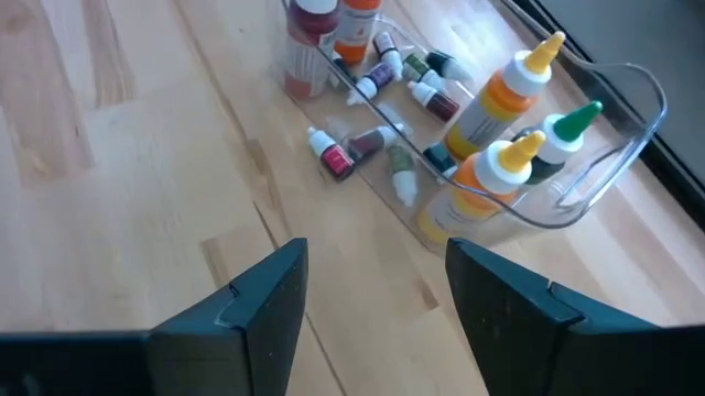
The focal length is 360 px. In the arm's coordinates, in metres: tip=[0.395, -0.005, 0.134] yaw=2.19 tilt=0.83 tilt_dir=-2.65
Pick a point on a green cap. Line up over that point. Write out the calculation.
Green cap: at (574, 121)
Where the gripper would land: (337, 321)
Error right in the image ≈ 0.120 m
Error up in the image ≈ 0.094 m
Image right, in the arm's axes = (cos(yaw), sin(yaw)) = (cos(2.19), sin(2.19)) = (-0.580, 0.814)
Image up, in the arm's axes = (-sin(yaw), cos(yaw)) = (-0.814, -0.580)
Move = error right × image right + error up × image up = 0.120 × (-0.580, 0.814) + 0.094 × (-0.814, -0.580) = (-0.146, 0.043) m
New position = tip + move = (0.395, -0.005) + (-0.146, 0.043) = (0.249, 0.038) m
Length of the move = √((-0.146)² + 0.043²) = 0.152 m
Lined up before the move (within 0.02 m)? 0.152 ≥ 0.02, so no
